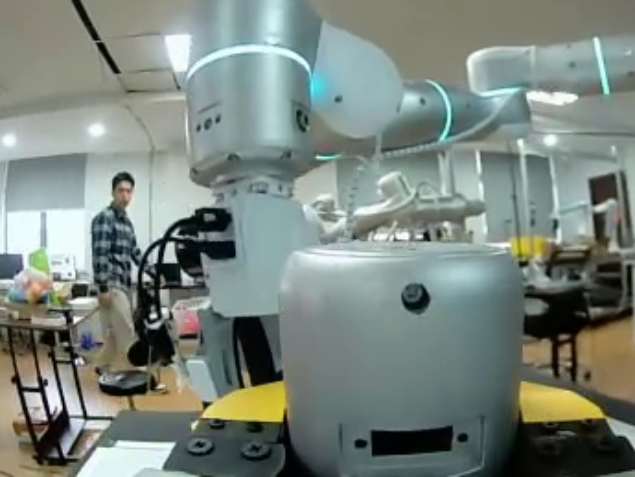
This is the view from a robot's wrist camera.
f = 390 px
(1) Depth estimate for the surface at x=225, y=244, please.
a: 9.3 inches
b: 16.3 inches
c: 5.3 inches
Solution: a
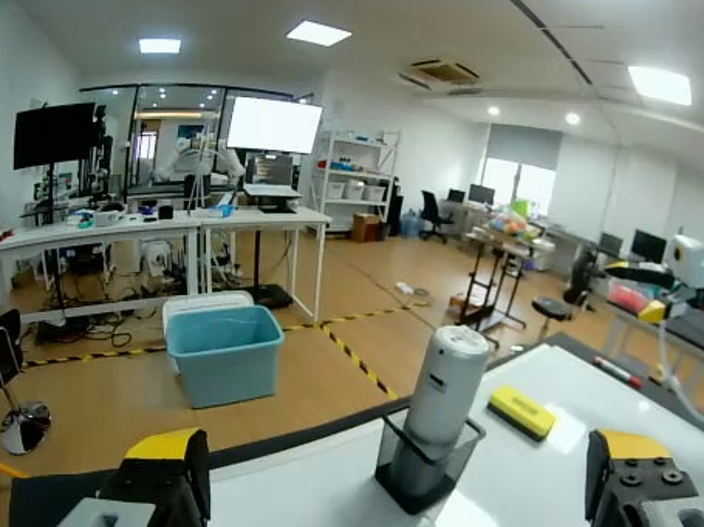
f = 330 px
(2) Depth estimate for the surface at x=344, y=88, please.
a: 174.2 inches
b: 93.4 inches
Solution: a
